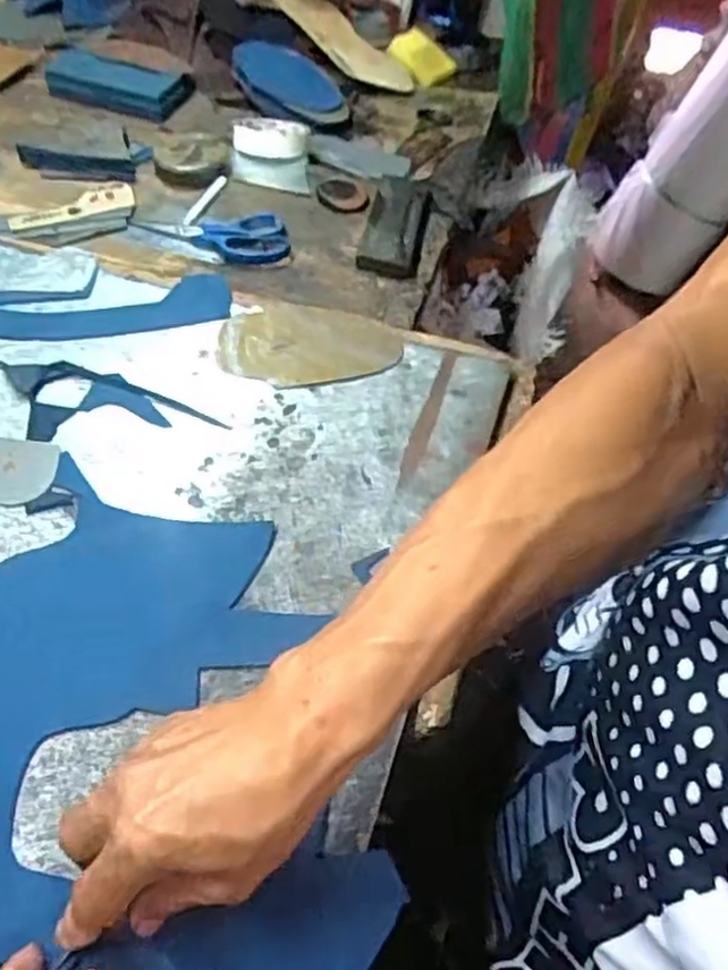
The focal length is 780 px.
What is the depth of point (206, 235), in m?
0.747
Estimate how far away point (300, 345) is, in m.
0.623
